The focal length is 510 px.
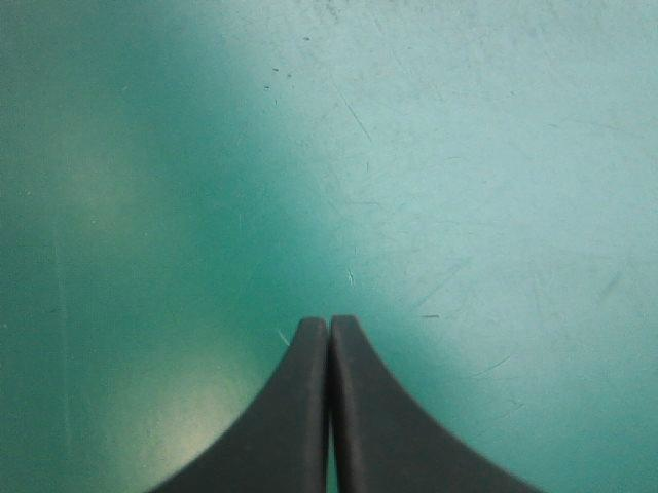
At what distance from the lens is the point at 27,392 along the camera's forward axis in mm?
315

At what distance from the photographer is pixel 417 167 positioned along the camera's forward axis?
31.1 centimetres

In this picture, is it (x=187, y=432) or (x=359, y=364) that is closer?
(x=359, y=364)

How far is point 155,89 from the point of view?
13.77 inches

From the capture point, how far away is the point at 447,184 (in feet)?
1.006

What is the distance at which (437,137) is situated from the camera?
0.314 meters

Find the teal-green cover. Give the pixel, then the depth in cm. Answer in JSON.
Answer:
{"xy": [432, 153], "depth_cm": 31.2}

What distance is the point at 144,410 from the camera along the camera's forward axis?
0.993 ft

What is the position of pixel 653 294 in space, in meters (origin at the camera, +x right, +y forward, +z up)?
(0.177, 0.277, -0.040)

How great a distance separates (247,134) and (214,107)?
3.1cm

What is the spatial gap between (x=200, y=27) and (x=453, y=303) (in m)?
0.250

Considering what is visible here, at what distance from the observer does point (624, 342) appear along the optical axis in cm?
27.4

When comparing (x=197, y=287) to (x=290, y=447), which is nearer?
(x=290, y=447)

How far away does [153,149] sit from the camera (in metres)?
0.341

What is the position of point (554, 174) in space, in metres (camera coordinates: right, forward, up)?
(0.134, 0.299, 0.028)

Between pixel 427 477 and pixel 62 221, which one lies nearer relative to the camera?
pixel 427 477

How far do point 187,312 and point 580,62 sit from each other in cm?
28.3

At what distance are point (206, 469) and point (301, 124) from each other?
0.925ft
